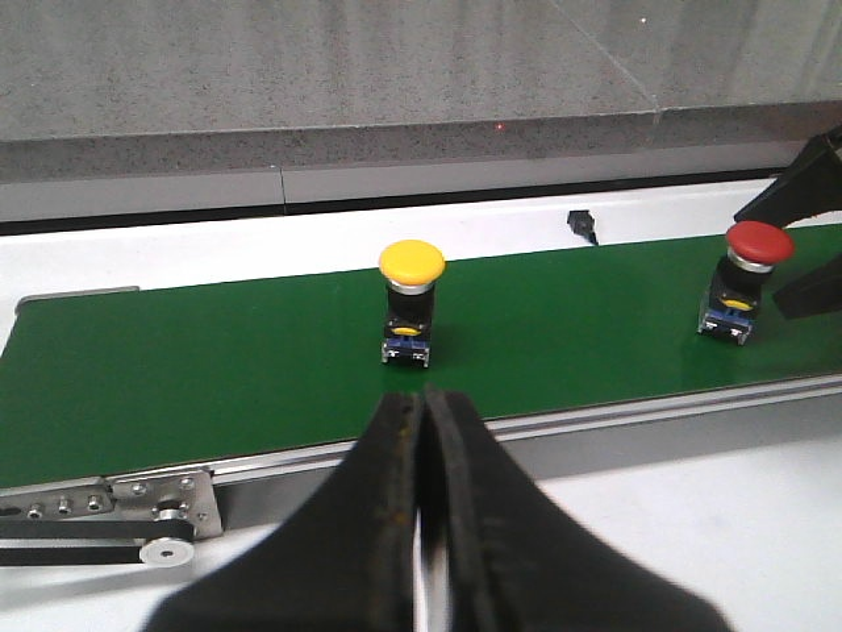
[request] How far should the jaws open to grab the yellow button at column 411, row 262?
1: 0.4 inches
2: 1.4 inches
3: 0.6 inches
4: 1.0 inches
[reply] 2
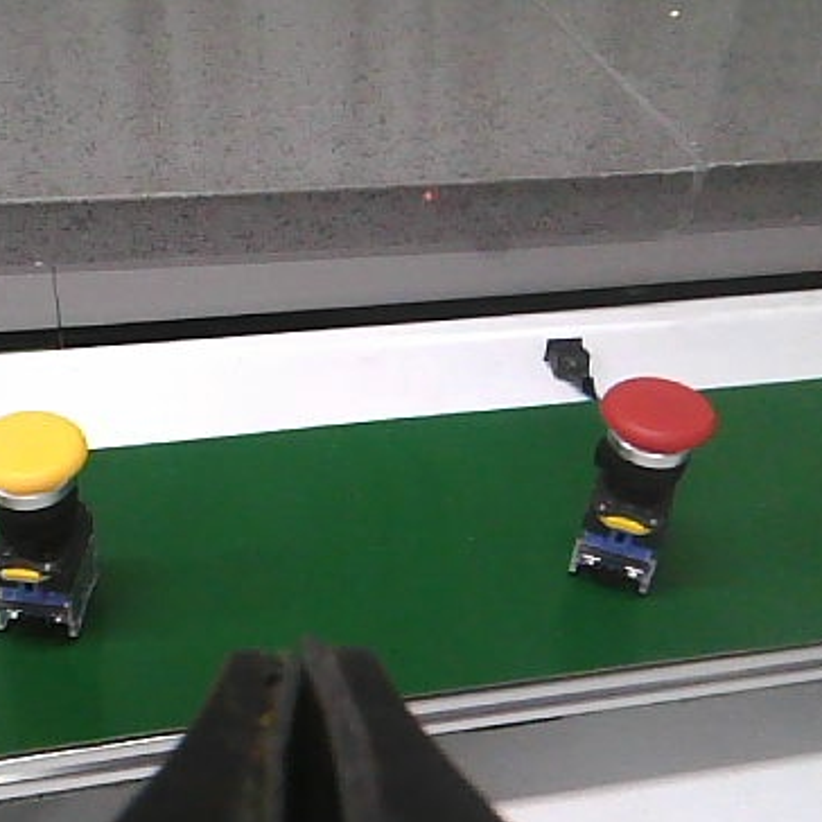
[request] How far should the jaws open to grab the red button at column 660, row 416?
1: 1.5 inches
2: 0.6 inches
3: 0.9 inches
4: 2.3 inches
[reply] 1
